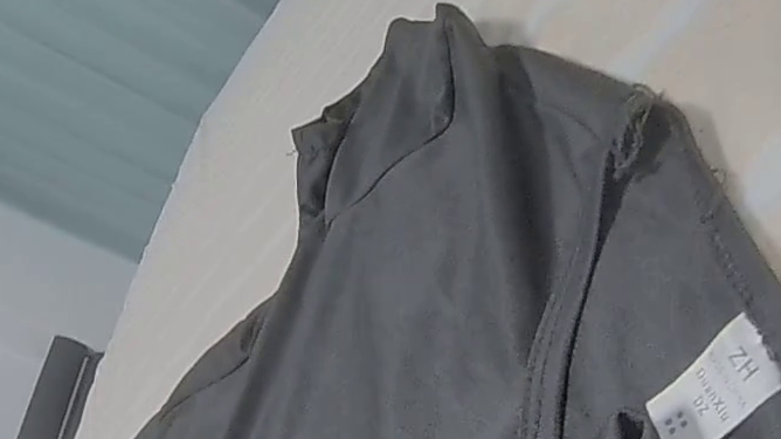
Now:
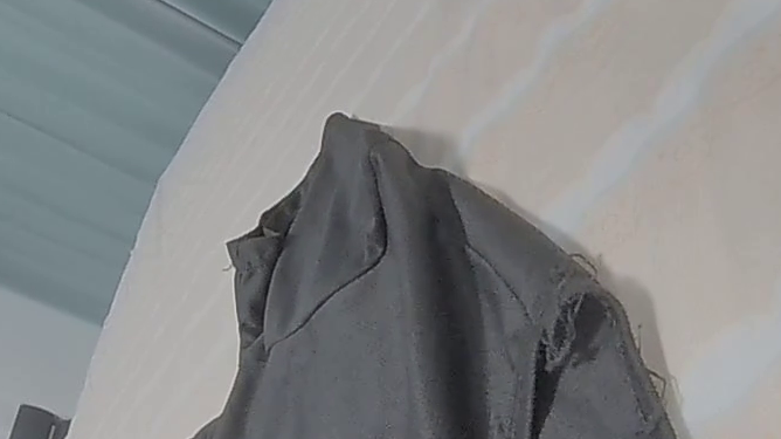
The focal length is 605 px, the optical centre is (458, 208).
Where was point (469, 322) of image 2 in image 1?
[537, 159]
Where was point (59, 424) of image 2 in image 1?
[92, 355]
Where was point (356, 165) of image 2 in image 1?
[424, 50]
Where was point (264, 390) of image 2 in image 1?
[324, 259]
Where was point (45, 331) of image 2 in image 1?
[83, 265]
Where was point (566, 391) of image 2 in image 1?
[631, 201]
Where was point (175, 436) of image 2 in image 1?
[225, 323]
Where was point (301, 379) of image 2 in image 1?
[363, 242]
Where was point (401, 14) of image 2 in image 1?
out of view
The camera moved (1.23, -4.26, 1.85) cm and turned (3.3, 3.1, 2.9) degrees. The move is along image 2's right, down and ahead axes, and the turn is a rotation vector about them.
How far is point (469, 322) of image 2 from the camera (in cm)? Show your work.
Match in image 1: (537, 159)
Lens distortion: small
With the camera's turn undone = (537, 159) rotated by (-3.3, -3.1, -2.9) degrees = (502, 191)
Disparity in y = 191 − 322 = -131 px
Pixels from centre = 191 − 208 = -17 px
Depth = (focal length × move down − pixels from centre × move ahead) / disparity = (605 × (-4.26) − (-17) × 1.85) / (-131) = (-2577.3 − (-31.45)) / (-131) = -2545.85 / (-131) = 19.4 cm
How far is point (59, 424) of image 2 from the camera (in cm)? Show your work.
Match in image 1: (92, 355)
Lens distortion: too large to triangulate
Depth by eye ≈ 207.5 cm
